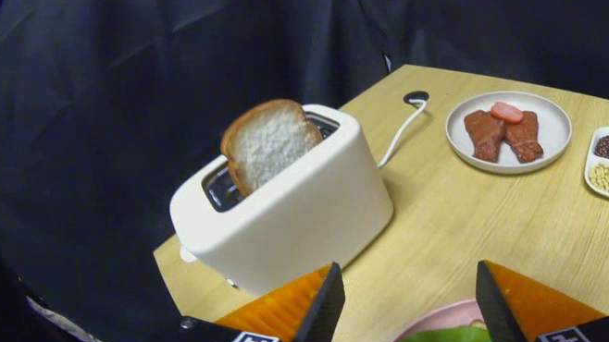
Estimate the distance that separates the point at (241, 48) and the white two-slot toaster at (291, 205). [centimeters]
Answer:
Close to 74.1 cm.
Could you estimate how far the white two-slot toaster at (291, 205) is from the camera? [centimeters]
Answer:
I'd say 25.5 cm.
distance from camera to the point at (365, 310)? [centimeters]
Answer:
Roughly 29.1 cm from the viewpoint.
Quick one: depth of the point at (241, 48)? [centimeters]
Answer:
82.6 cm, roughly.
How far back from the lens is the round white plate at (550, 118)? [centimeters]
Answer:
35.2 cm from the camera.
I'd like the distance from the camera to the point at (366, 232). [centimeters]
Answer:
It's roughly 33.0 cm from the lens.
